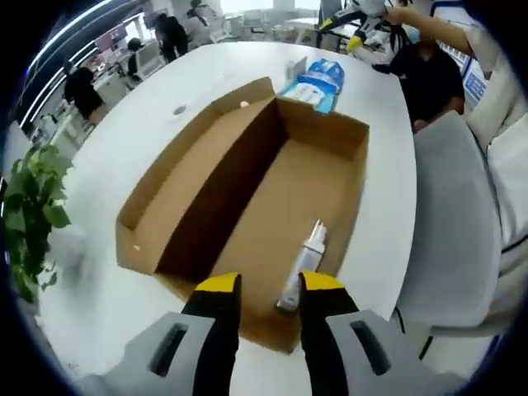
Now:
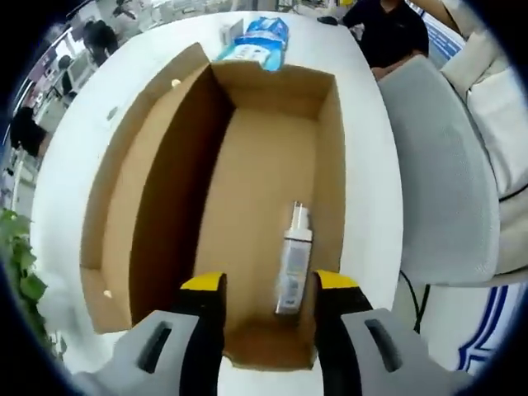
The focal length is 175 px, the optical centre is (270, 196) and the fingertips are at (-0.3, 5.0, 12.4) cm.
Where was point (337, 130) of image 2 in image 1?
[362, 172]
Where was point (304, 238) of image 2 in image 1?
[317, 250]
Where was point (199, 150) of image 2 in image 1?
[253, 163]
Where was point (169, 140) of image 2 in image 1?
[233, 151]
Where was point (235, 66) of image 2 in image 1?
[295, 104]
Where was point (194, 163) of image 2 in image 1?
[246, 172]
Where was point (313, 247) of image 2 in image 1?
[323, 259]
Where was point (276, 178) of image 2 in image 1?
[308, 199]
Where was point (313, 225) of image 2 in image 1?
[327, 242]
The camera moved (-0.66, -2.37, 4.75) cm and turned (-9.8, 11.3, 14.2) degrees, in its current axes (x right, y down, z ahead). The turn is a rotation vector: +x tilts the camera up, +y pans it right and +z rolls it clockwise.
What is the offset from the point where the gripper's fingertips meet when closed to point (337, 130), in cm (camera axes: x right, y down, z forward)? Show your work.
Match in image 1: (362, 172)
Lens distortion: too large to triangulate
Depth by eye ≈ 14.8 cm
Right of the camera ≈ 6.3 cm
Down from the camera ≈ -6.2 cm
Offset = (right, down, depth) - fingertips = (6.3, -6.2, 14.8) - (-0.3, 5.0, 12.4) = (6.6, -11.2, 2.4) cm
Between the fingers? no
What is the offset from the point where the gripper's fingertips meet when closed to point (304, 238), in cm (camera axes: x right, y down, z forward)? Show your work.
Match in image 1: (317, 250)
Lens distortion: small
Corrected for the turn = (317, 250) rotated by (9.8, -11.3, -14.2) degrees = (288, 209)
Parallax in y = 209 - 238 = -29 px
Pixels from centre = 209 - 196 = 13 px
Depth = (focal length · move down - pixels from centre · move ahead) / parallax = (175 · (-2.37) - 13 · 4.75) / (-29) = (-414.75 - 61.75) / (-29) = -476.5 / (-29) = 16.4 cm
Right of the camera ≈ 3.3 cm
Down from the camera ≈ 4.1 cm
Offset = (right, down, depth) - fingertips = (3.3, 4.1, 16.4) - (-0.3, 5.0, 12.4) = (3.6, -0.9, 4.0) cm
Between the fingers? no
